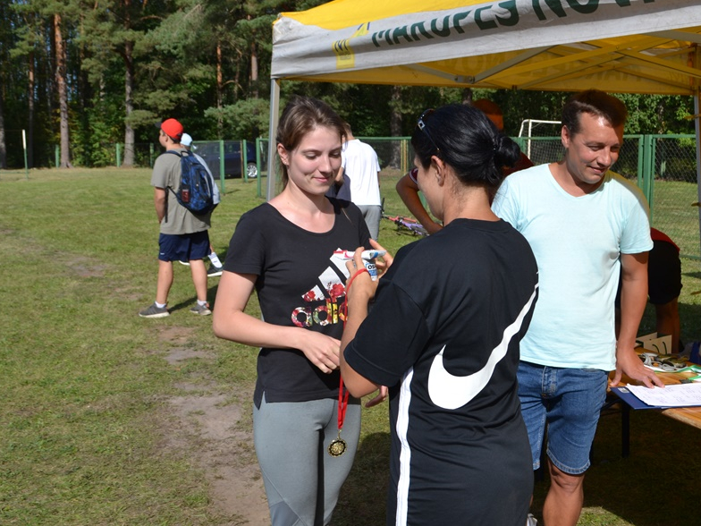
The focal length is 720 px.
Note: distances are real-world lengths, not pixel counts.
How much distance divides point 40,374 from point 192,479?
7.01ft

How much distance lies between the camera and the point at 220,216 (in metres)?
15.3

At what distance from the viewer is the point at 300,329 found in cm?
204

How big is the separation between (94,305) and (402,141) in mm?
8229

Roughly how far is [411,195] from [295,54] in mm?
1080

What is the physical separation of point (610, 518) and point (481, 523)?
2.12 meters

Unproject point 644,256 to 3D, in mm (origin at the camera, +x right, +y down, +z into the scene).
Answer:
(1107, -25, 2679)

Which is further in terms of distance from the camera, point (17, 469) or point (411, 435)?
point (17, 469)

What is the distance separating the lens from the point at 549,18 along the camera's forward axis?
8.50 feet

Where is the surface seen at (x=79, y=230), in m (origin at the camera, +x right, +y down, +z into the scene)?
(-4.76, -0.57, 12.68)

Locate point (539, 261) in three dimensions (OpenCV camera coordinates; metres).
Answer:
(0.68, 0.00, 2.55)

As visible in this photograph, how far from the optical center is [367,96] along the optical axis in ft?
105

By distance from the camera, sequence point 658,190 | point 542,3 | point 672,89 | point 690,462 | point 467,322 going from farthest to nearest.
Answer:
1. point 658,190
2. point 672,89
3. point 690,462
4. point 542,3
5. point 467,322

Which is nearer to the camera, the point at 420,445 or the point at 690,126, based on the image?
the point at 420,445

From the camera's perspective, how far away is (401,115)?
30.9 meters

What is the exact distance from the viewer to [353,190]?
20.9 feet

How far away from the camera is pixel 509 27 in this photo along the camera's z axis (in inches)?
109

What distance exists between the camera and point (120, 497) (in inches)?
142

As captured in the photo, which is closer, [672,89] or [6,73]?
[672,89]

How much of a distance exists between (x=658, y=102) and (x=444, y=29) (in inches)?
1123

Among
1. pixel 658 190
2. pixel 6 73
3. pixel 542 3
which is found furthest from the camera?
pixel 6 73

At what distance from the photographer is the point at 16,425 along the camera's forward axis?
444 cm

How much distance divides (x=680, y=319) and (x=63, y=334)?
5.65m
